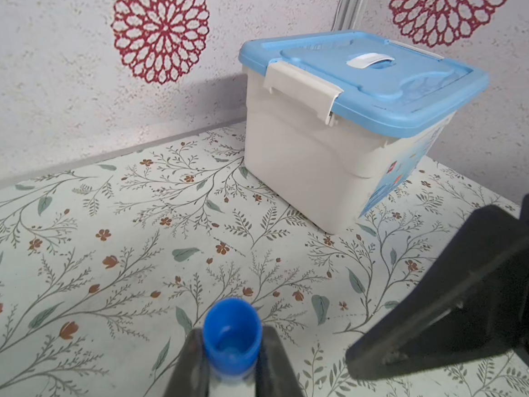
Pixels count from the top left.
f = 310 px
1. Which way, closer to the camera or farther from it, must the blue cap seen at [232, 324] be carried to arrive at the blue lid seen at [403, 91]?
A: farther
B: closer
A
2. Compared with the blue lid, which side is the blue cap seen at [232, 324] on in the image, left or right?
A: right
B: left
B
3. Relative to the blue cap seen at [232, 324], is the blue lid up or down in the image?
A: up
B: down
A
